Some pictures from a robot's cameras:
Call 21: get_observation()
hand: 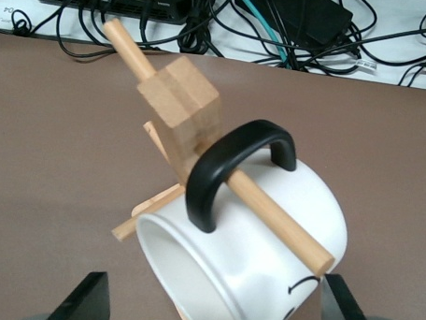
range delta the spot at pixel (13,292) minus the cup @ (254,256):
28.8 cm.
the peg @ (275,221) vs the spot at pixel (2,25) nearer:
The peg @ (275,221).
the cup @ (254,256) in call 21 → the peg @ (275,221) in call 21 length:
3.6 cm.
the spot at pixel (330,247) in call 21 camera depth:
18.1 cm.
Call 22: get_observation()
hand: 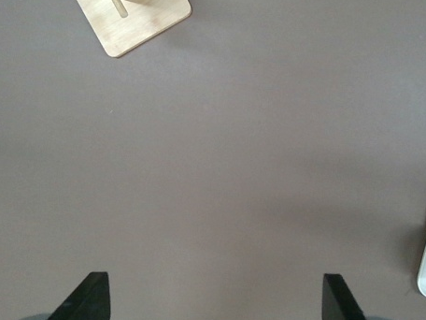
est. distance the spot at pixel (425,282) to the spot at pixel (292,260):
24.1 cm.
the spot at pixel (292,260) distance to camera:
65.3 cm.
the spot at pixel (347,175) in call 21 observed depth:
48.3 cm.
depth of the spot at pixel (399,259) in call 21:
43.9 cm.
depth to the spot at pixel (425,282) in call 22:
62.4 cm.
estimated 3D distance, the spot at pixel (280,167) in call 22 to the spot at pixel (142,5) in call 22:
35.6 cm.
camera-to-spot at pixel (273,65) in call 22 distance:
59.9 cm.
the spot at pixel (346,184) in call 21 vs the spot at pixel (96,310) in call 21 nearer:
The spot at pixel (96,310) in call 21.
